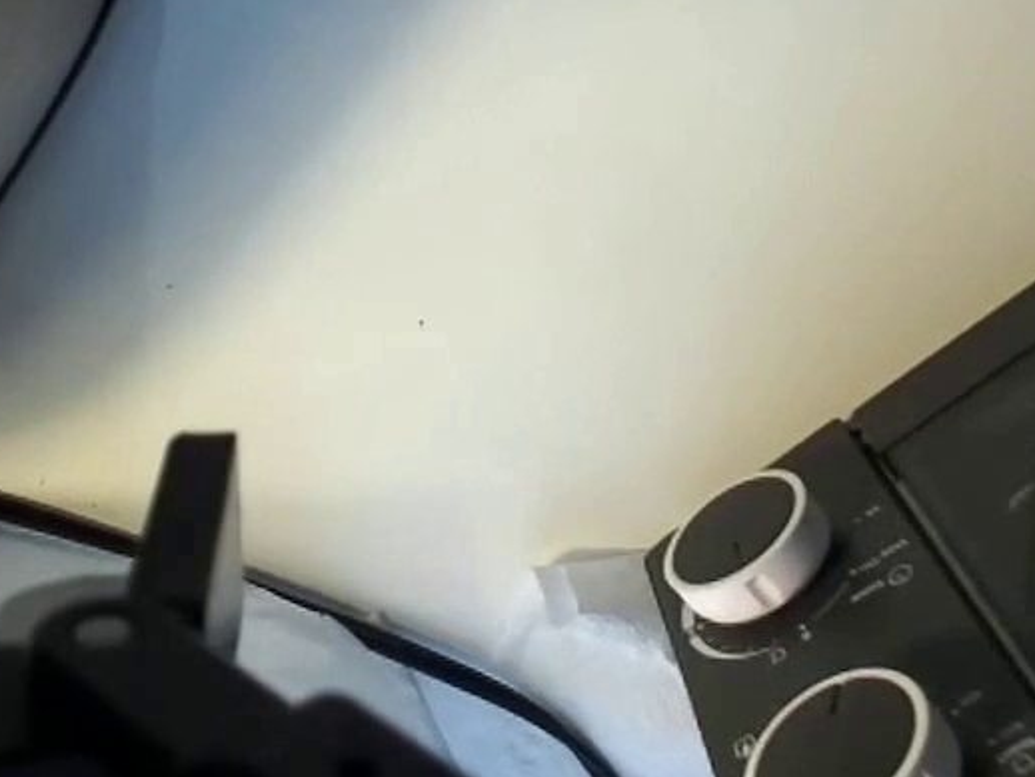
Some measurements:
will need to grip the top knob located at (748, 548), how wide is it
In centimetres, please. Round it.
About 4 cm
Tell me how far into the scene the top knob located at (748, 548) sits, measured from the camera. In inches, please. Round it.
About 14 in
